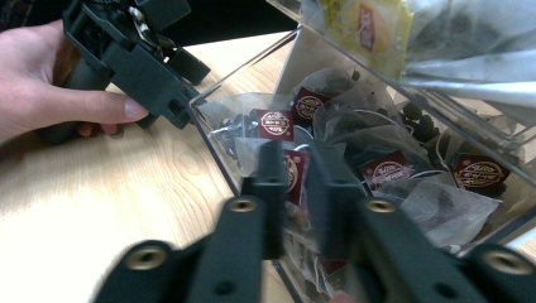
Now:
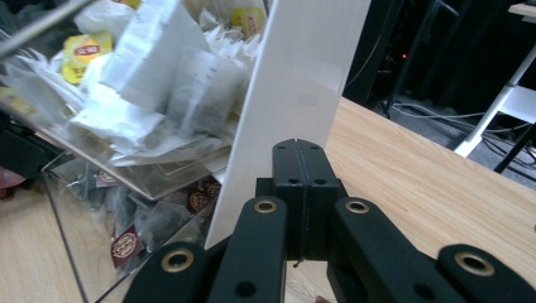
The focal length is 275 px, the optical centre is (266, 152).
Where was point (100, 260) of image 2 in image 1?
hidden
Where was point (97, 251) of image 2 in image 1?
hidden
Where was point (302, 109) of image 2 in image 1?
out of view
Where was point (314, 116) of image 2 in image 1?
out of view
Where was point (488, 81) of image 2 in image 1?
out of view
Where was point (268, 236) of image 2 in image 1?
on the gripper
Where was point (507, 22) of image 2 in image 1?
out of view
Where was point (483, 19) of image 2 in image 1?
out of view
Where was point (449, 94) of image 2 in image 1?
out of view
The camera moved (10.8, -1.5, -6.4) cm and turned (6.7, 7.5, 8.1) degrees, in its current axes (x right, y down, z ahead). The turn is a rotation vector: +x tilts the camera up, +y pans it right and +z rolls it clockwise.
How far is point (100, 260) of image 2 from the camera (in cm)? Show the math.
Same point in image 1: hidden, so can't triangulate
Depth by eye ≈ 23.5 cm
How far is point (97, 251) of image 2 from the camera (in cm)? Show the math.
Same point in image 1: hidden, so can't triangulate
Depth by eye ≈ 24.1 cm
